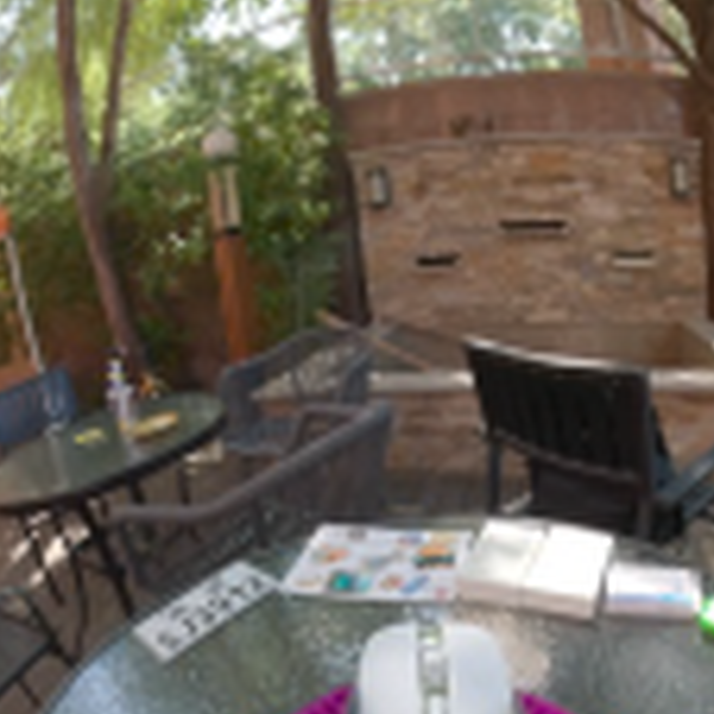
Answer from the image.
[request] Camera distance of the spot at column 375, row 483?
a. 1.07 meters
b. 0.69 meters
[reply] a
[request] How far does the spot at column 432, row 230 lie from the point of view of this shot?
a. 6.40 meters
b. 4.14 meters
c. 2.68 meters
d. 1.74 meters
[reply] b
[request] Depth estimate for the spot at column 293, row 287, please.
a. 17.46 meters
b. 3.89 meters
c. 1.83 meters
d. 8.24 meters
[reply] b
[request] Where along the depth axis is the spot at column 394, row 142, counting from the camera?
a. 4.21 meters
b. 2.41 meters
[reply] a
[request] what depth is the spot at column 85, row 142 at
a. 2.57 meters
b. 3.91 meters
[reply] b
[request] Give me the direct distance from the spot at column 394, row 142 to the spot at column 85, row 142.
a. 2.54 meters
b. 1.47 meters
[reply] a
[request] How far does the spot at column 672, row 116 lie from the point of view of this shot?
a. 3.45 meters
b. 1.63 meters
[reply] a
